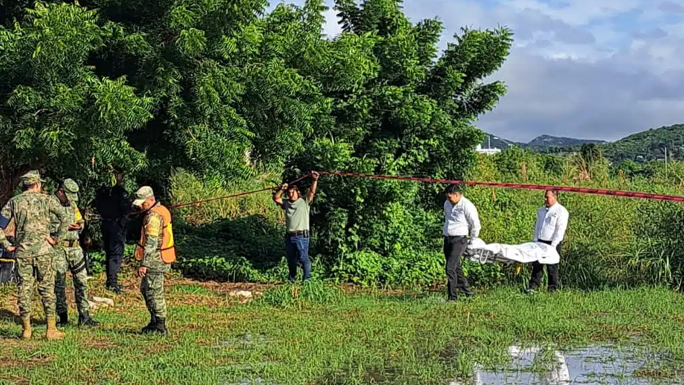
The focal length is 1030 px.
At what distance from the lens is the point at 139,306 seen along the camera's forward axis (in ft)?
47.1

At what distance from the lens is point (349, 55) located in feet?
50.6

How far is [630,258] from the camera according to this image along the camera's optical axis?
675 inches

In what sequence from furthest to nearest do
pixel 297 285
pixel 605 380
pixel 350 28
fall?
pixel 350 28 → pixel 297 285 → pixel 605 380

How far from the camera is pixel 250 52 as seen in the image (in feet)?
46.7

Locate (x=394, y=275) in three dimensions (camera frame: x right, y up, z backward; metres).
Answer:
(0.87, -1.39, -17.16)

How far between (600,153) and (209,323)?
48.2 feet

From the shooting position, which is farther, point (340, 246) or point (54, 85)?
point (340, 246)

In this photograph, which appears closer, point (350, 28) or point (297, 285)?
point (297, 285)

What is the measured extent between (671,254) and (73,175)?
947 centimetres

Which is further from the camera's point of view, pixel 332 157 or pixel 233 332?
pixel 332 157

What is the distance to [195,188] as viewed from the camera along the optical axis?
78.6 feet

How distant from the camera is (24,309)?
1143 cm

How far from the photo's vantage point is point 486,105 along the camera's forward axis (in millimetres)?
18348

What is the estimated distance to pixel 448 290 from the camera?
14.9 metres

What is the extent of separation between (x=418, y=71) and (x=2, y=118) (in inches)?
289

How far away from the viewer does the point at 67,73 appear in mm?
12579

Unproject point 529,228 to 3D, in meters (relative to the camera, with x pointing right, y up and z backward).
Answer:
(3.40, -0.66, -18.80)

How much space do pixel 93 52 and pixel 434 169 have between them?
21.9 feet

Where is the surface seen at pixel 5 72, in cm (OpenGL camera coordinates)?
(-423, 151, -1275)

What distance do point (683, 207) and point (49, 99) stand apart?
1036cm

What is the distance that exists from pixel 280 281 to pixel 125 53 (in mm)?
5324

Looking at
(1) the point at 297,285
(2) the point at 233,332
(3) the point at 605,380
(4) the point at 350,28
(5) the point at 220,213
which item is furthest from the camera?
(5) the point at 220,213
